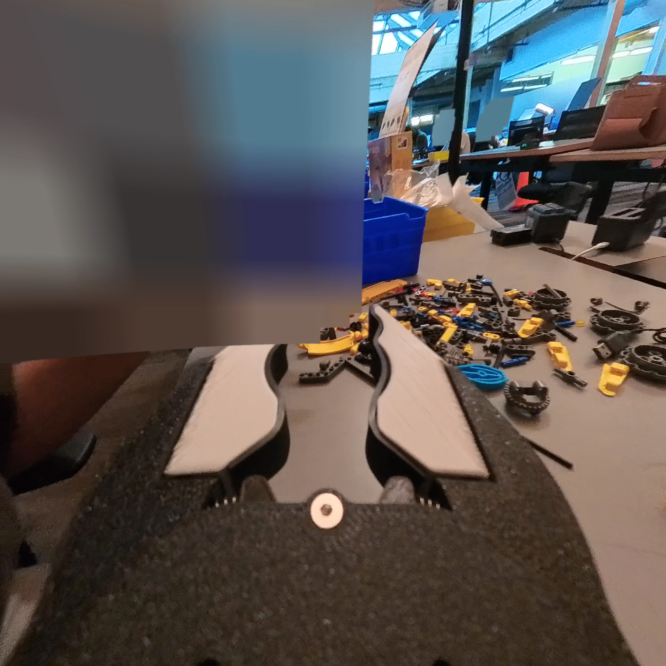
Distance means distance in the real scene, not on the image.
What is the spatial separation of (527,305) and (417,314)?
5.04 inches

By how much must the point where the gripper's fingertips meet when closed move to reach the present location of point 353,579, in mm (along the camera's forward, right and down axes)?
(-109, 3, 53)

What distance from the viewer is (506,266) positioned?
45.2cm

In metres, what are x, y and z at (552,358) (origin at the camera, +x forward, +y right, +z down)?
(0.261, 0.205, 0.024)

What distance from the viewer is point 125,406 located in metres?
1.449

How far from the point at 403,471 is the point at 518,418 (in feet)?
0.631

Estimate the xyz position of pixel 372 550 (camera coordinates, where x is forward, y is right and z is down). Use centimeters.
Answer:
(4.7, 0.7, 3.6)

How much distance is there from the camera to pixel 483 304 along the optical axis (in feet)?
1.164

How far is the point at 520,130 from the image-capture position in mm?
4046

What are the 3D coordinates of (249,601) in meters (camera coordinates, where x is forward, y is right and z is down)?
(0.041, -0.012, 0.040)

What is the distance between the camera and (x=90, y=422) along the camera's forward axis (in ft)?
4.439

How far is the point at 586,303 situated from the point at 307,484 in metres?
0.374

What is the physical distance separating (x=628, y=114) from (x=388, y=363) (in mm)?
2262

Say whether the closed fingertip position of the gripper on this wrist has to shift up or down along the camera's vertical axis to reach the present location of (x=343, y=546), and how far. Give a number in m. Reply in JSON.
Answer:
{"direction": "down", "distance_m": 0.051}

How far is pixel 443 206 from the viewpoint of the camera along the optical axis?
64.2cm

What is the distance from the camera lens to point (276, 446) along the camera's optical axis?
0.070 metres

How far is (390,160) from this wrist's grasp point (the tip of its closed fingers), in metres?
0.812

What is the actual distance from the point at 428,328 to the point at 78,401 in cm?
34.7

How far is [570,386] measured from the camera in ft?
0.760

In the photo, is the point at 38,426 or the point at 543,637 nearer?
the point at 543,637

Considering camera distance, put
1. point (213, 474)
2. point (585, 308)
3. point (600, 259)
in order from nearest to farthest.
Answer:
point (213, 474), point (585, 308), point (600, 259)

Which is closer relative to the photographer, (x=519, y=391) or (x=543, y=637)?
(x=543, y=637)

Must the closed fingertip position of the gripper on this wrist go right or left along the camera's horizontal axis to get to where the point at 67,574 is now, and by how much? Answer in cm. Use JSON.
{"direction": "left", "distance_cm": 4.5}

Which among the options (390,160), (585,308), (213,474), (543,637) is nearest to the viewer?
(543,637)

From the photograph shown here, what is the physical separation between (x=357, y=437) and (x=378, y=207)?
51.5 centimetres

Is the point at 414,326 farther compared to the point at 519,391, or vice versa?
the point at 414,326

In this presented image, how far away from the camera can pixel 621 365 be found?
23.4 cm
